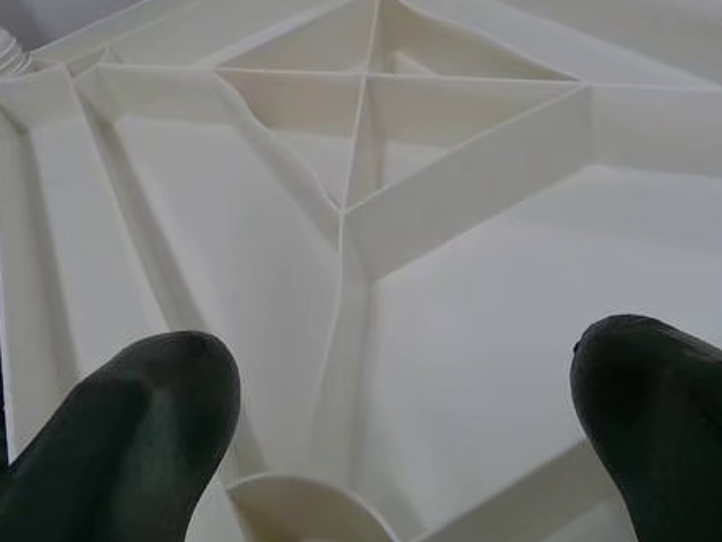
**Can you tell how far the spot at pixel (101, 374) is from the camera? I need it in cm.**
7.8 centimeters

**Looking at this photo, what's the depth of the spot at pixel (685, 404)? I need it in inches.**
2.9 inches

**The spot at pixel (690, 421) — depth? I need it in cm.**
7.3 centimeters

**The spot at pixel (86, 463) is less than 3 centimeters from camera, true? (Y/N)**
N

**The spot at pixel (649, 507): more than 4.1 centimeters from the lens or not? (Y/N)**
Y

